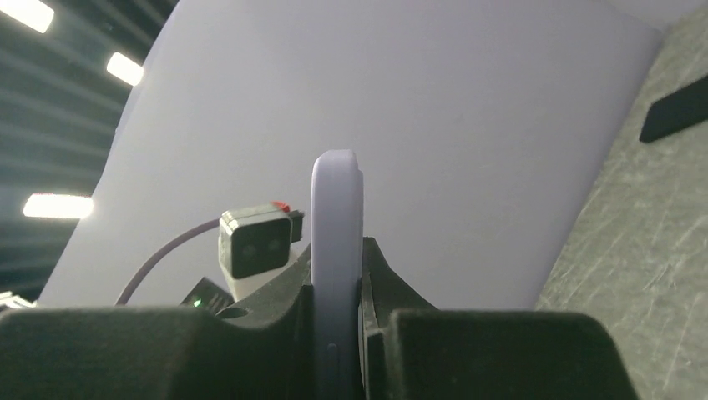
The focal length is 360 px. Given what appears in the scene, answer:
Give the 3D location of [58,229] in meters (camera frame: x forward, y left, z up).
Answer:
(2.227, 1.882, -0.195)

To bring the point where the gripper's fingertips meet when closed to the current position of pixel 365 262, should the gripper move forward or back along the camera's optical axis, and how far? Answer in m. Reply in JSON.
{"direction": "back", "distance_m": 0.040}

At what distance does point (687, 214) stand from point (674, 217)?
0.62 inches

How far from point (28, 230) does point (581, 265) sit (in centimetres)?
268.2

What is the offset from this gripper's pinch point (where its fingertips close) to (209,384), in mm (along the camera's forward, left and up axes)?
(-108, 11, -3)

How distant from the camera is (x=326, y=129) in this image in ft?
2.319

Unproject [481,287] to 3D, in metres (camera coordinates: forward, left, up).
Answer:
(0.675, -0.225, -0.166)

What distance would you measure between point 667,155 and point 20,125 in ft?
7.983

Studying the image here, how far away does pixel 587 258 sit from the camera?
545 millimetres

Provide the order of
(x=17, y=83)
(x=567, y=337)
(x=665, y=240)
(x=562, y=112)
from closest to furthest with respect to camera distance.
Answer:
(x=567, y=337) < (x=665, y=240) < (x=562, y=112) < (x=17, y=83)

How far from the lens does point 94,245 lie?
732 mm

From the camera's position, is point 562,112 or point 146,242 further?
point 146,242

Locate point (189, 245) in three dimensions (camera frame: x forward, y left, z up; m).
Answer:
(0.714, 0.338, -0.093)

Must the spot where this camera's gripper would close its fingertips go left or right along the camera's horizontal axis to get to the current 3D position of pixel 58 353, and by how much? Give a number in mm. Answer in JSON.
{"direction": "left", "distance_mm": 21}

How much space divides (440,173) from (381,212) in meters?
0.134

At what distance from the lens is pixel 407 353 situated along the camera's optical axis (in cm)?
3.2

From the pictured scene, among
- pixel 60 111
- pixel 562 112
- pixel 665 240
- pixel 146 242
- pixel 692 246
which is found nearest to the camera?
pixel 692 246

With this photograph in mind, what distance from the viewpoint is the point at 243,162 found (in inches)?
28.20

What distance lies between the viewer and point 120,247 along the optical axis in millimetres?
727

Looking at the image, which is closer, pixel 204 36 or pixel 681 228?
pixel 681 228

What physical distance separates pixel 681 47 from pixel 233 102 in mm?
777

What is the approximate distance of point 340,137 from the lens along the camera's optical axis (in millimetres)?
704

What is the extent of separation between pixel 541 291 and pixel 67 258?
0.924 meters

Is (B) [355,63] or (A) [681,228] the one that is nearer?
(A) [681,228]

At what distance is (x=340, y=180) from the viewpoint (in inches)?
3.78

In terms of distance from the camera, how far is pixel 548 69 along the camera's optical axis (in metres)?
0.682

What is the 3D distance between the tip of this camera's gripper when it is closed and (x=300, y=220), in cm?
11.9
